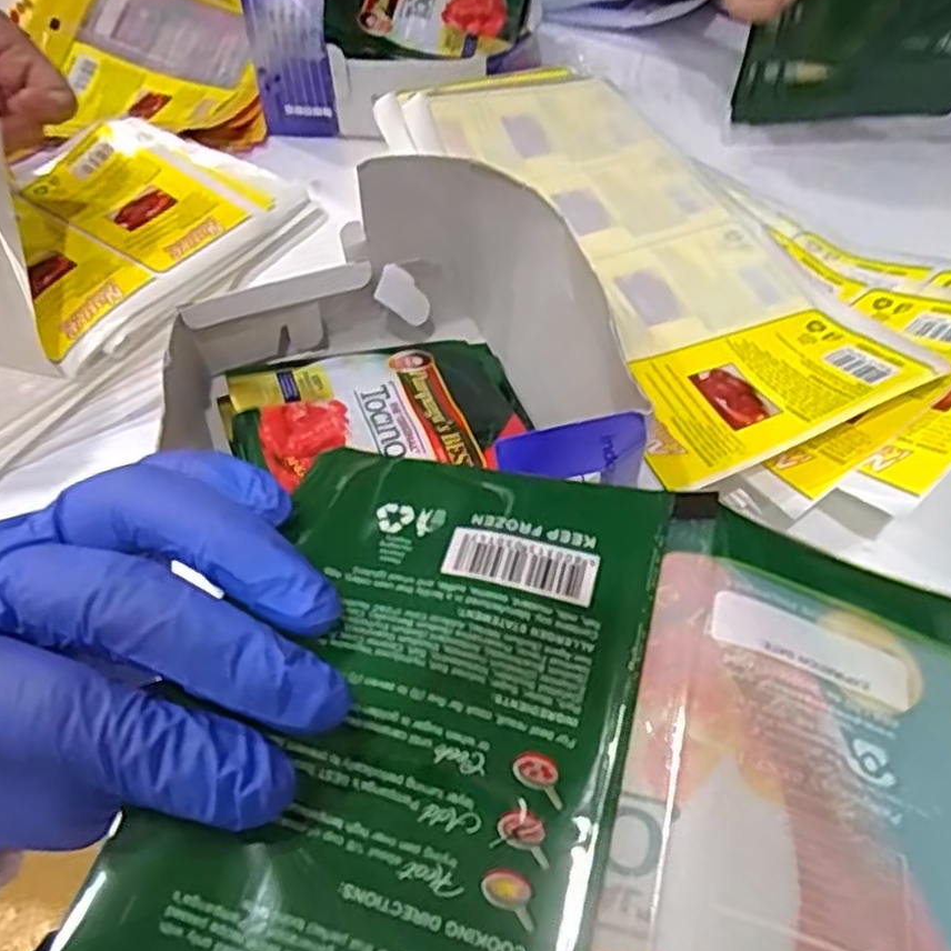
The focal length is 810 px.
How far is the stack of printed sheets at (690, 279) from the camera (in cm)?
47.8
